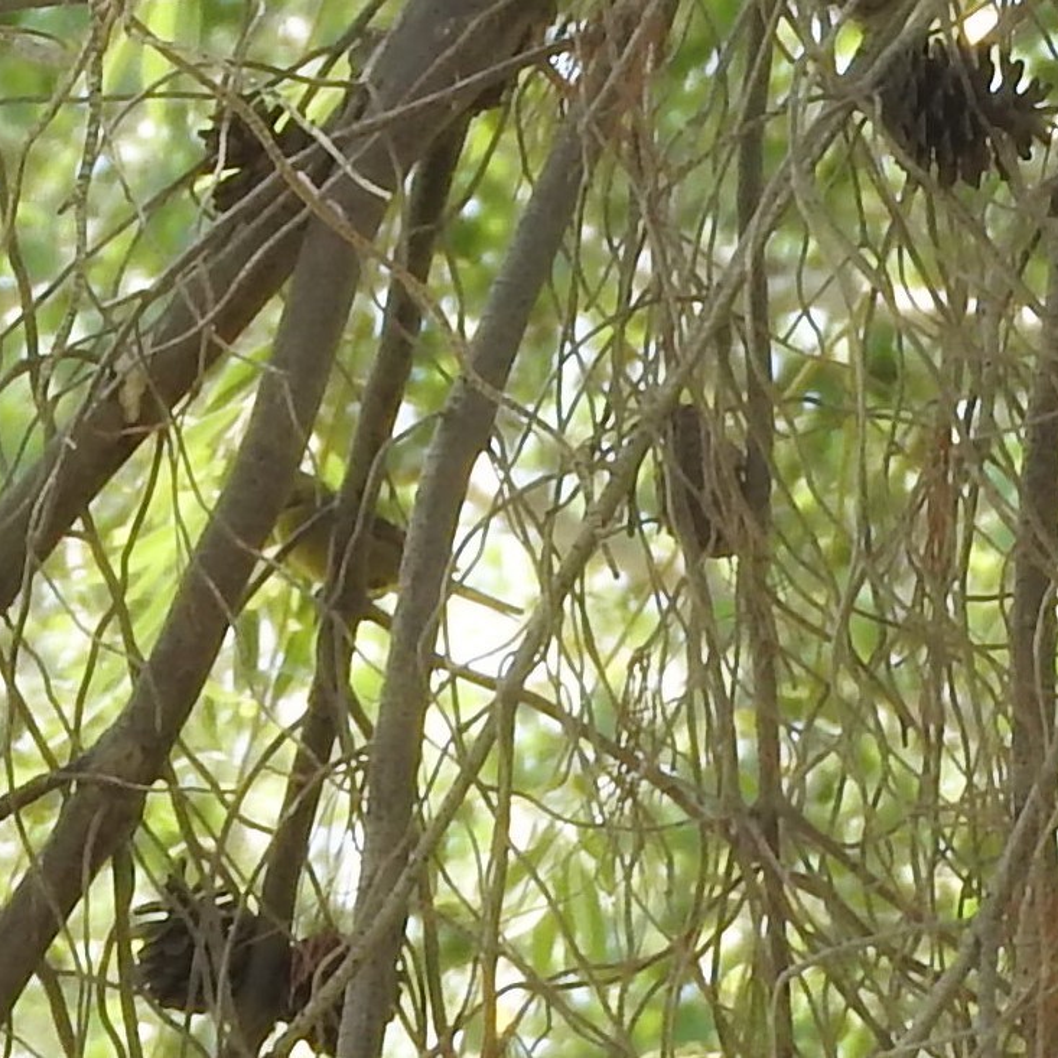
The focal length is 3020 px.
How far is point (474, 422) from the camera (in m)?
1.158
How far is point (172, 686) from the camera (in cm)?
119.2
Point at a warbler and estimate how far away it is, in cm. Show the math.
Position in the image: (318, 540)
Opposite edges: (280, 514), (520, 612)
Size in pixels = √((520 - 280)² + (612 - 514)²) = 259 px
Real size ≈ 11.4 cm
Distance from the camera = focal length × real size / size in pixels = 3020 × 11.4 / 259 = 132.9 cm
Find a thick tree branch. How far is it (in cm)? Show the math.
Position in the image: (344, 589)
Opposite edges: (243, 1051), (452, 127)
Size in pixels = √((452 - 243)² + (1051 - 127)²) = 947 px
Real size ≈ 39.7 cm
Distance from the camera = focal length × real size / size in pixels = 3020 × 39.7 / 947 = 126.6 cm
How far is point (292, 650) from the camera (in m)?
1.467
